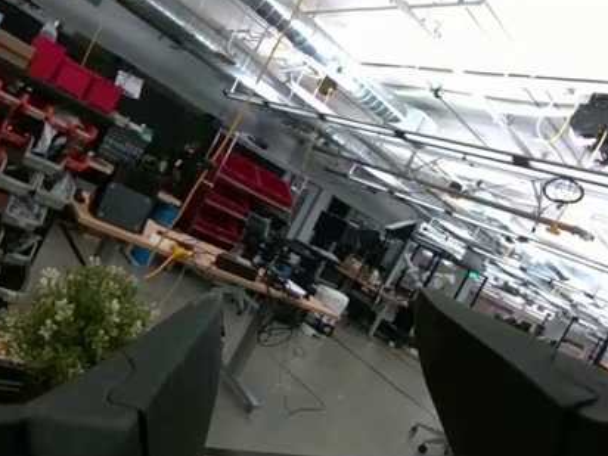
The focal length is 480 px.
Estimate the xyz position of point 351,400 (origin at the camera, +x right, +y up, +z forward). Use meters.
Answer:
(0.360, -1.323, 3.666)

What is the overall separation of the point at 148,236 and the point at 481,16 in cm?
281.7

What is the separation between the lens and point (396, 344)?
5458 millimetres

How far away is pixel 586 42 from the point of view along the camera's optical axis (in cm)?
320.5

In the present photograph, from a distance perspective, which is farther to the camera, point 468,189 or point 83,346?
point 468,189

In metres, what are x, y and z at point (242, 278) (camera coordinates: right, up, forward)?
(-0.331, -0.268, 2.523)

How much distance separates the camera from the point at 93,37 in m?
4.176

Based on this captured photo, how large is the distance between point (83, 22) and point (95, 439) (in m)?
4.943

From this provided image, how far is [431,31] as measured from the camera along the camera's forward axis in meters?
3.846

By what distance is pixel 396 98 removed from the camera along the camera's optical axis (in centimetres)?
499.9

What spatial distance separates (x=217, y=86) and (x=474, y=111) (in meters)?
2.598

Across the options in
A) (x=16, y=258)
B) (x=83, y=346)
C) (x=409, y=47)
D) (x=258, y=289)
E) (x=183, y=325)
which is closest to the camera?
(x=183, y=325)

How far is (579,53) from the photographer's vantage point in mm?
3338

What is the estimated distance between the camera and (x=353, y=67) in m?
4.607

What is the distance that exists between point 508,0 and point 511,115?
1.355m

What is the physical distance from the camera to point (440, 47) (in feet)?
13.299

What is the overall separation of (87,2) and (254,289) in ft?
10.979

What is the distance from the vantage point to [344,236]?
17.022 feet

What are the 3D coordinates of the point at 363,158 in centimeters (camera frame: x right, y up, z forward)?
(66.5, 78.5, 543.0)

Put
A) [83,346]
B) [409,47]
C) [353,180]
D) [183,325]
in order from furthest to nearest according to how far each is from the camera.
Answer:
[353,180] → [409,47] → [83,346] → [183,325]

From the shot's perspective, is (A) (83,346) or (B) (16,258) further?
(B) (16,258)

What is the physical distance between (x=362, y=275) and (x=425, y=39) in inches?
94.09

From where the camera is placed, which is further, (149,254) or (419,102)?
(419,102)
